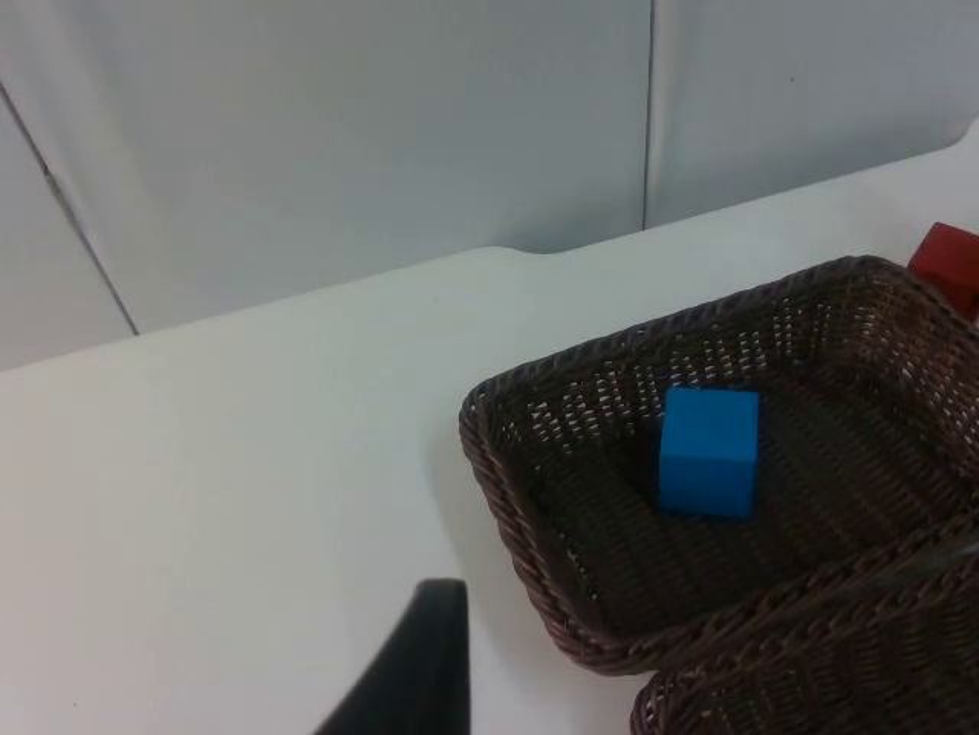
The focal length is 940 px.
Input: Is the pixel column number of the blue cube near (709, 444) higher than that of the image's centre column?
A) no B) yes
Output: B
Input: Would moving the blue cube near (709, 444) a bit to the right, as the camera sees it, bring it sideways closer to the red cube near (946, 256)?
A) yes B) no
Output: A
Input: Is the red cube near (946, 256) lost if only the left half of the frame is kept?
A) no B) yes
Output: B
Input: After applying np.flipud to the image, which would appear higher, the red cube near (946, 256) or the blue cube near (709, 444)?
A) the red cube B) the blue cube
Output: B
